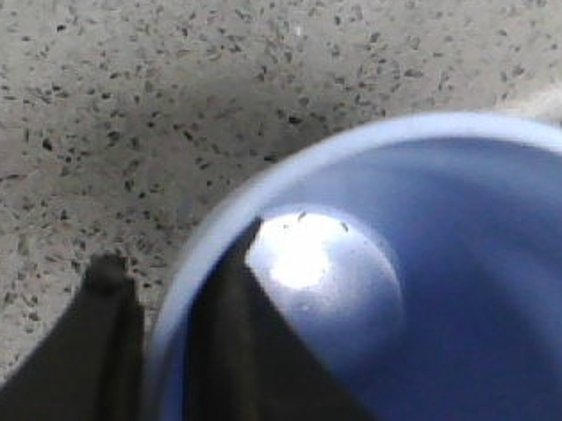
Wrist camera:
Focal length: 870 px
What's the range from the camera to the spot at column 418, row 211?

I'd estimate 6.7 inches.

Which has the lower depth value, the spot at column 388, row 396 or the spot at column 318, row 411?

Pretty sure it's the spot at column 318, row 411.

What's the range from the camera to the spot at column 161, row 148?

About 8.4 inches from the camera.

